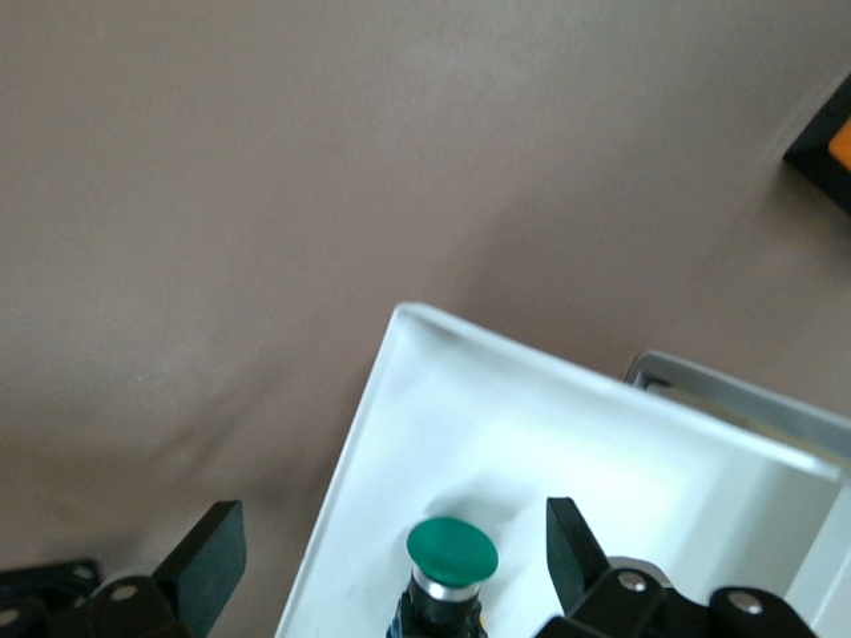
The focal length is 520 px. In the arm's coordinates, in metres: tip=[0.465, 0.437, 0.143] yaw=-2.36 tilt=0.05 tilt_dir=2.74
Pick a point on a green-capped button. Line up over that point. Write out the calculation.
Green-capped button: at (454, 552)
Going straight down, the gripper lands at: (399, 433)
Gap right in the image ≈ 0.022 m
Gap up in the image ≈ -0.042 m
Image right, in the arm's axes = (cos(yaw), sin(yaw)) = (cos(-2.36), sin(-2.36)) = (-0.710, -0.704)
Image up, in the arm's axes = (-sin(yaw), cos(yaw)) = (0.704, -0.710)
Move = gap right × image right + gap up × image up = 0.022 × (-0.710, -0.704) + (-0.042) × (0.704, -0.710) = (-0.045, 0.014) m
New position = tip + move = (0.465, 0.437) + (-0.045, 0.014) = (0.420, 0.451) m
Length of the move = √((-0.045)² + 0.014²) = 0.047 m
Lined up before the move (within 0.02 m)? 0.047 ≥ 0.02, so no
